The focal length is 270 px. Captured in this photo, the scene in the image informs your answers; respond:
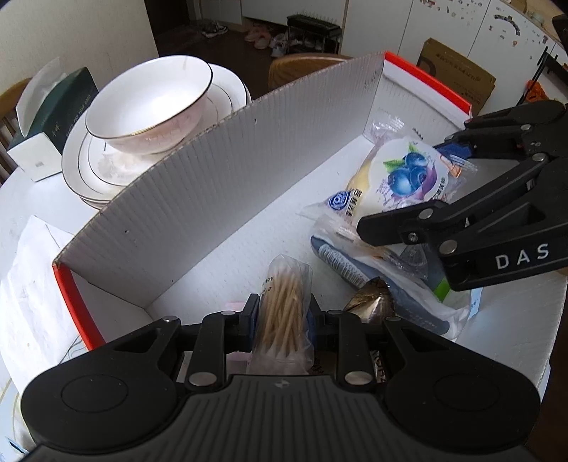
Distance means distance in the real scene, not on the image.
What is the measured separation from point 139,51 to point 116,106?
1.001m

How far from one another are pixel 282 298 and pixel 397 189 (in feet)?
0.273

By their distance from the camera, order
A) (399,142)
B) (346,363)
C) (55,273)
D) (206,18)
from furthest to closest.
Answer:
(206,18), (399,142), (55,273), (346,363)

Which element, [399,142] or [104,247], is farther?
[399,142]

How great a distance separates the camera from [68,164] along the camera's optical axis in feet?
0.636

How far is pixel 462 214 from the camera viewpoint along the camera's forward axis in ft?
0.281

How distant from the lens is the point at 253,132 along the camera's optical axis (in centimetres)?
15.0

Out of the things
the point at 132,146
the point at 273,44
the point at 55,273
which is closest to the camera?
the point at 55,273

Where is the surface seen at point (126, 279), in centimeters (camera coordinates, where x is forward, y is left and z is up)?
(14.7, 9.7, -2.7)

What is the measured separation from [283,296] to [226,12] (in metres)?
2.764

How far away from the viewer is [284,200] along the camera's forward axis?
233 millimetres

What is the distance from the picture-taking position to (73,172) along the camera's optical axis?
0.629 feet

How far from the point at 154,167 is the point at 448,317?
0.179 metres

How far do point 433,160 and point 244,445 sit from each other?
0.523 ft

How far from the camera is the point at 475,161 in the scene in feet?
0.461

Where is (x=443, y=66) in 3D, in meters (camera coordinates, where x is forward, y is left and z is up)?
(1.027, -0.886, 0.929)

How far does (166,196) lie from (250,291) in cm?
9.9

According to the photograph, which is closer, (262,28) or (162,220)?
(162,220)

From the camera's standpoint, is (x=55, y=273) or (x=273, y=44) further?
(x=273, y=44)

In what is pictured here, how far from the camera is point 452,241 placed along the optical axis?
79 mm

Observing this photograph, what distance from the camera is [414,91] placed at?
18.2cm

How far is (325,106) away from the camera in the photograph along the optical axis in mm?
184

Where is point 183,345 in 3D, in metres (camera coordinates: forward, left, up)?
(0.088, 0.036, -0.040)
